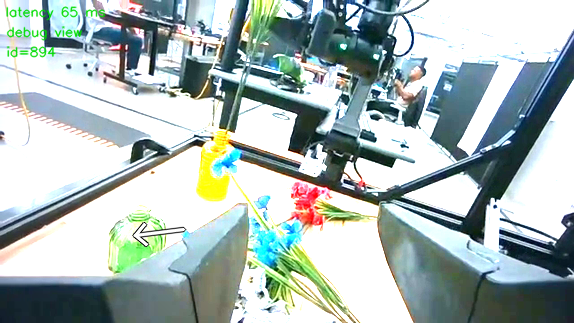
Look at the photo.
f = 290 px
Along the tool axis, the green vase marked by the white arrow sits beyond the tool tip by 0.199 m.
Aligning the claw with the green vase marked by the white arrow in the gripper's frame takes 0.195 m left and 0.143 m down.
